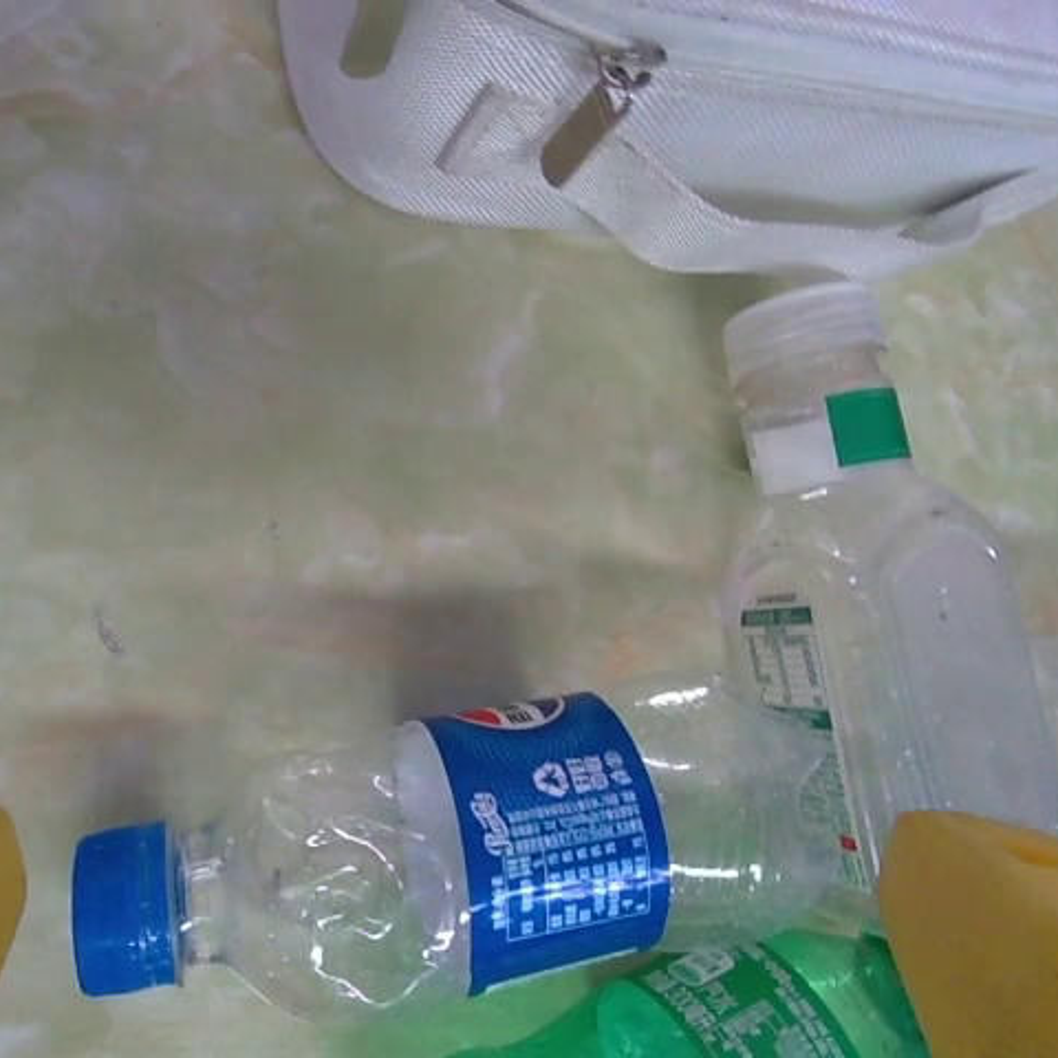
Prompt: Is the green bottle at column 799, row 992's pixel column index in the image higher than the blue-capped bottle at column 479, row 849's? Return JSON.
Response: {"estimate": "yes"}

Prompt: If this photo were rotated 90 degrees clockwise, would the blue-capped bottle at column 479, row 849 end up above or below the green bottle at column 799, row 992? Return JSON.
Response: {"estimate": "above"}

